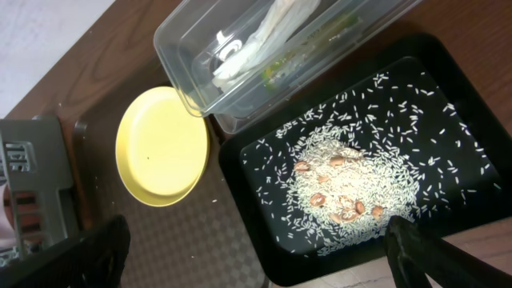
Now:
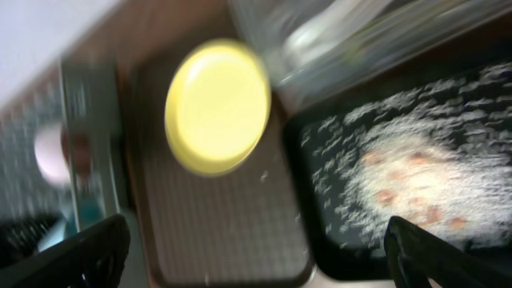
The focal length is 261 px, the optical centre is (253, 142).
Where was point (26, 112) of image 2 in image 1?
out of view
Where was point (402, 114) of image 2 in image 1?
[319, 125]
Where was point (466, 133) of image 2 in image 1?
[371, 132]
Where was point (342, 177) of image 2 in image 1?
[281, 188]
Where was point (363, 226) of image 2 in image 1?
[307, 230]
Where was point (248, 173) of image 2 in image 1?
[200, 199]
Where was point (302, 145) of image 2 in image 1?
[244, 164]
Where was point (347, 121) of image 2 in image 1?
[277, 137]
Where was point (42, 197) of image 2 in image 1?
out of view
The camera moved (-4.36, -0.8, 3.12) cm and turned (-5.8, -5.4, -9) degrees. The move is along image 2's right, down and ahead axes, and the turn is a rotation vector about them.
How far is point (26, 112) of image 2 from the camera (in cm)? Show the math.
Same point in image 1: out of view, so can't triangulate
Estimated depth ≈ 66.5 cm
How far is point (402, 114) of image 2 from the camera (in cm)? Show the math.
Same point in image 1: (319, 125)
Lens distortion: small
Without the rotation = (319, 125) rotated by (5.8, 5.4, 9) degrees = (351, 110)
Disparity in x = 351 − 402 = -51 px
Pixels from centre = 351 − 253 = 98 px
Depth = (focal length × move right − pixels from centre × move ahead) ÷ disparity = (261 × (-4.36) − 98 × 3.12) ÷ (-51) = (-1137.96 − 305.76) ÷ (-51) = -1443.72 ÷ (-51) = 28.3 cm
